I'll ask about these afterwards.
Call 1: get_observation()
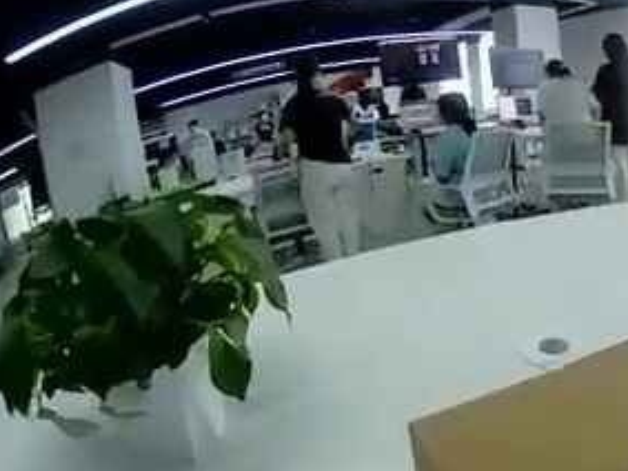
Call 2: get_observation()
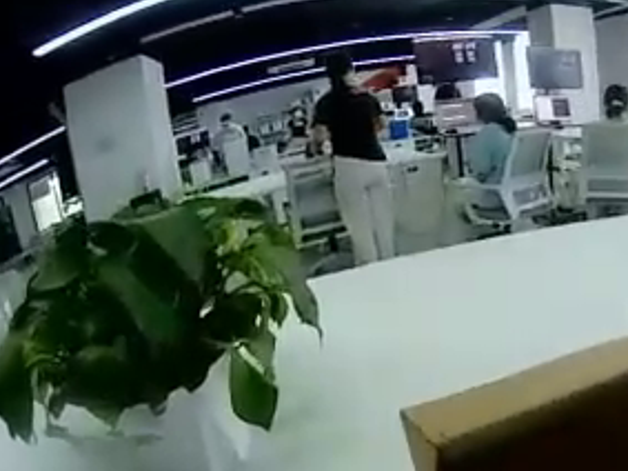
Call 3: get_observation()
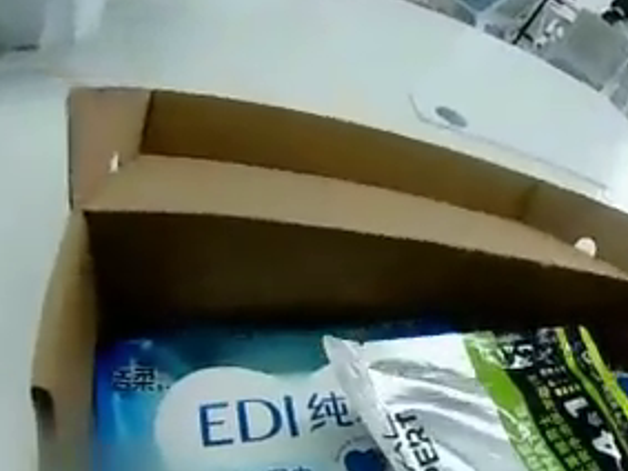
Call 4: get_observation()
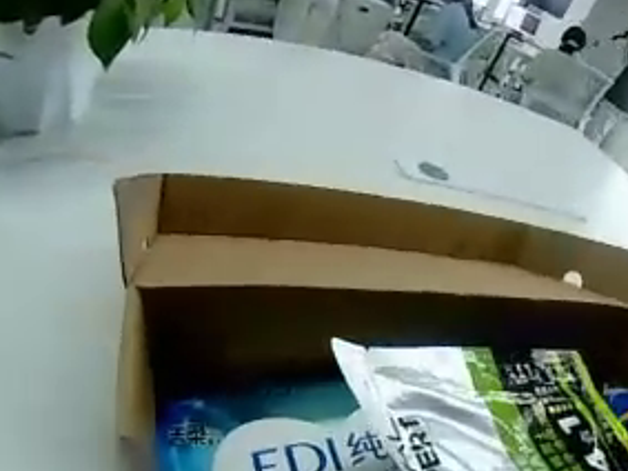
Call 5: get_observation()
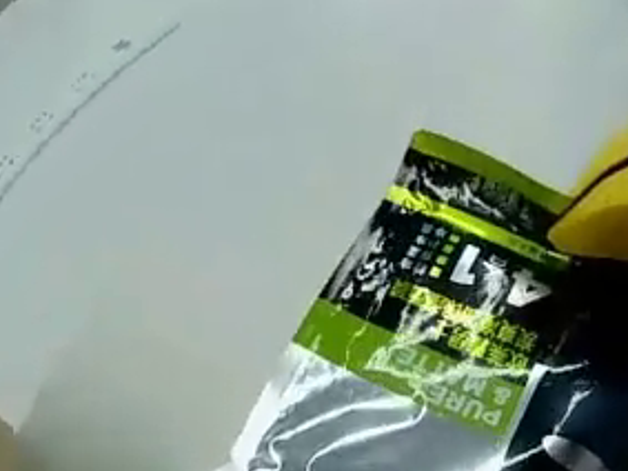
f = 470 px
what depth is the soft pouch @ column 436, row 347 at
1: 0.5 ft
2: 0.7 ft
1
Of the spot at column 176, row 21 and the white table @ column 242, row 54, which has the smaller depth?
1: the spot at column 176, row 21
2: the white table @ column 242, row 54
2
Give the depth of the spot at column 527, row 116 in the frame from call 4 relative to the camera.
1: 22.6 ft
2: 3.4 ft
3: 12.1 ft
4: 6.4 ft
2
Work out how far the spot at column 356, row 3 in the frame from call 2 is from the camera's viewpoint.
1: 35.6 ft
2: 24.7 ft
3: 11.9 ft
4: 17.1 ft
4
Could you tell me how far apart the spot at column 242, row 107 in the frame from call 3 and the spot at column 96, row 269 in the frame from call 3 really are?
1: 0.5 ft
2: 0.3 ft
1
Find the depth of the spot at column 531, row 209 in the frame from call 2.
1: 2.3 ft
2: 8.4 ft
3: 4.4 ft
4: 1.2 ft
2
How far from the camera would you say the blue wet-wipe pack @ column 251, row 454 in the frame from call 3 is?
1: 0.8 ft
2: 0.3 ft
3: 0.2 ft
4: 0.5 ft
4
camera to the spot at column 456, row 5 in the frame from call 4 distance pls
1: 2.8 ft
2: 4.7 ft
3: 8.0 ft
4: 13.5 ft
3
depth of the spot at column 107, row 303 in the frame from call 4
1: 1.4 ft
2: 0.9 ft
2
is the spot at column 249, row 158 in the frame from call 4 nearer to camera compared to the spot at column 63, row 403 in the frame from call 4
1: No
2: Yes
1
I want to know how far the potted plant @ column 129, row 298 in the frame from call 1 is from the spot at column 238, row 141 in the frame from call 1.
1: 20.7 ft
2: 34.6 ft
1
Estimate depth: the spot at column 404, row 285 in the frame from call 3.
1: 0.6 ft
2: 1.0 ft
1
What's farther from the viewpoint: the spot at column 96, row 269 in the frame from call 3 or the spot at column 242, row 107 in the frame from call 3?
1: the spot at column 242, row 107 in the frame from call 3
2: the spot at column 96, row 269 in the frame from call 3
1
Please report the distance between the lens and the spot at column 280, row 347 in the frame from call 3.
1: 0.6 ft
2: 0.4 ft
1
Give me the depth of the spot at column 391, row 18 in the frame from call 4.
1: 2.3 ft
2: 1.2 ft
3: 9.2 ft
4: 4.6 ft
3
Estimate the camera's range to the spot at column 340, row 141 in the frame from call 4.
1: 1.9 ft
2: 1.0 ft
1
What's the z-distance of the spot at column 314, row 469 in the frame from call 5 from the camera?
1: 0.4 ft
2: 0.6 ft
1
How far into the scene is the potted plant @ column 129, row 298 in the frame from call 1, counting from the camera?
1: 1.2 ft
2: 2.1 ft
1
